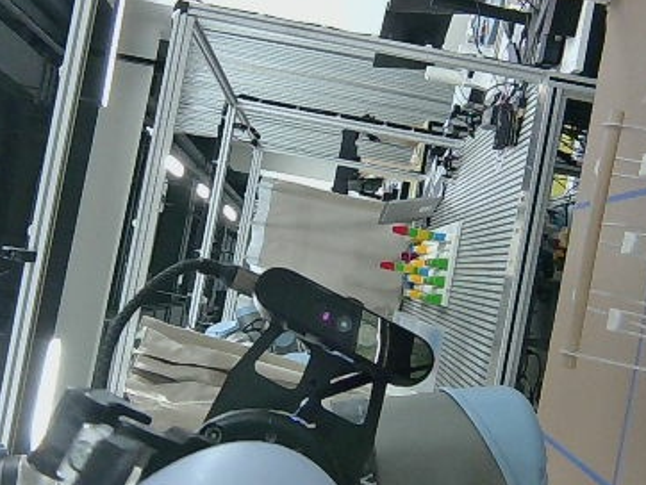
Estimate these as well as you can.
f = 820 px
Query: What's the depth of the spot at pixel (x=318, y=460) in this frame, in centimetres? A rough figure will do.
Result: Roughly 37 cm from the viewpoint.
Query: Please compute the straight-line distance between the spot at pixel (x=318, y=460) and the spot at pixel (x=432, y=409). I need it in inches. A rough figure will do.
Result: Somewhere around 6 in.
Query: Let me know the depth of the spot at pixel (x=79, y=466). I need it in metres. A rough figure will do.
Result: It's 0.30 m away.
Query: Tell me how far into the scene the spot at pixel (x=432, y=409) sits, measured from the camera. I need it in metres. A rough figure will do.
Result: I'd estimate 0.50 m.
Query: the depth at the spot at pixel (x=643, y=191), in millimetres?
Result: Roughly 1173 mm.
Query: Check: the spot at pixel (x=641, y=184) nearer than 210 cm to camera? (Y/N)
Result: Y
